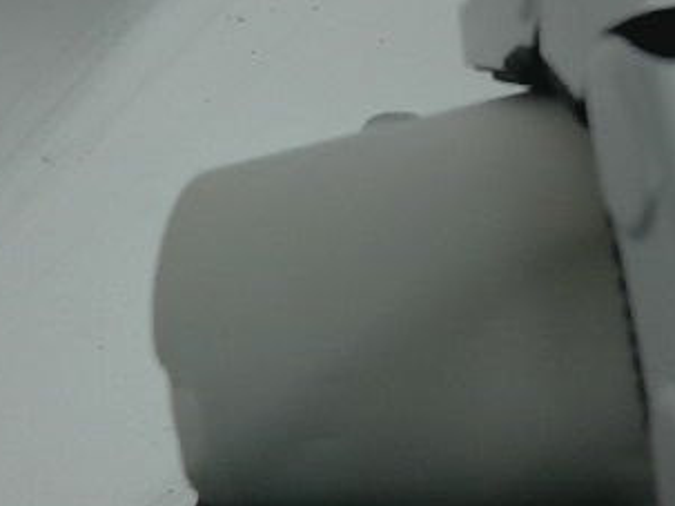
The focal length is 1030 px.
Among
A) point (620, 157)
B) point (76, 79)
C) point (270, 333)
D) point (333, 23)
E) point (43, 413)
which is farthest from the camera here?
point (43, 413)

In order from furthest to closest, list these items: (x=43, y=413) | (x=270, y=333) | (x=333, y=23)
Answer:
(x=43, y=413) → (x=333, y=23) → (x=270, y=333)

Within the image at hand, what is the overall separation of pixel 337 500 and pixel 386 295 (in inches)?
0.92

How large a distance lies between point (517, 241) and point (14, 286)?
0.391m

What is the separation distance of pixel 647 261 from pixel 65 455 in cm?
53.6

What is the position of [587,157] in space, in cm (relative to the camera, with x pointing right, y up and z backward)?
(2.7, 1.0, -10.9)

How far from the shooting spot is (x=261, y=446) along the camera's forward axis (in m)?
0.113

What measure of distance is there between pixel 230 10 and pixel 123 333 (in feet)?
0.637

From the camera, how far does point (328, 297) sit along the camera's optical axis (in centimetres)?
11.1

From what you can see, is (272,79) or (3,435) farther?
(3,435)

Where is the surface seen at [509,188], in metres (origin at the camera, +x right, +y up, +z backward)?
(0.018, 0.007, -0.110)

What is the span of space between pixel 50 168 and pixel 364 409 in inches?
13.18

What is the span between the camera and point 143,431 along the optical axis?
1.951 ft

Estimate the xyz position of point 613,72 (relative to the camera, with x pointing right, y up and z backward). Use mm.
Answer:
(25, 16, -90)

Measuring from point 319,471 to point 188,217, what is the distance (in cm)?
3.4

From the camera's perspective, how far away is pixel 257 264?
0.380ft

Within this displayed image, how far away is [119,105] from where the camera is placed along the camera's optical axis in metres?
0.406

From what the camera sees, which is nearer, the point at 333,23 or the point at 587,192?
the point at 587,192

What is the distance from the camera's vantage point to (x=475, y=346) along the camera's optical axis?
4.15 inches

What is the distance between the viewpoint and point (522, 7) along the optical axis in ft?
0.387

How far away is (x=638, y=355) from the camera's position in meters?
0.096

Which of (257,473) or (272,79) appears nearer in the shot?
(257,473)

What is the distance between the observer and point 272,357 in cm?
11.2
